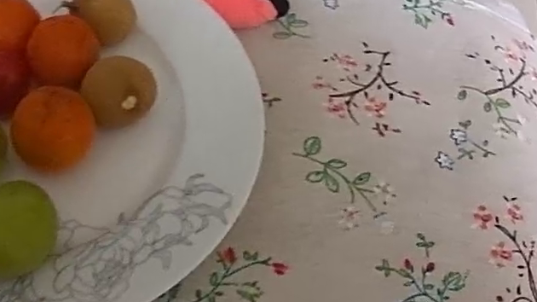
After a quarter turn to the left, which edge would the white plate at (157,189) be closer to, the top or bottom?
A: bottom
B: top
A
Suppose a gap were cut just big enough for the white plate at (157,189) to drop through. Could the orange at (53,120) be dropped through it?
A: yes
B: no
A
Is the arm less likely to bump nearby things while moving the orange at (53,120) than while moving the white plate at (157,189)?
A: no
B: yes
B
